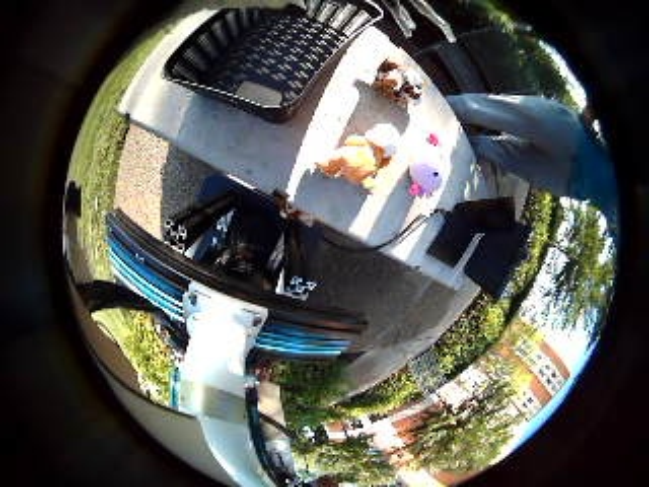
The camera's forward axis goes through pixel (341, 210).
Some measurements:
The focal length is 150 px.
1. distance from camera to the surface at (309, 114) in centimetres?
29.0cm
2. Distance between the pale table at (244, 143) and the surface at (447, 315) please
I need it in centimetres.
370.8cm
3. Compute the depth of the pale table at (244, 143) in camera coordinates. I need it in centimetres.
27.3cm
4. Quick one: depth of the surface at (447, 315) in centimetres?
231.7cm
5. For this image, determine the depth of the surface at (286, 149). I need it in centimetres.
30.8cm
6. Report the depth value at the surface at (406, 189). I need it in centimetres.
43.9cm
7. What's the distance to the surface at (230, 128) from the camera position in centimetres?
25.0cm
8. Would the surface at (370, 289) be farther from the viewpoint than the surface at (268, 147)?
Yep
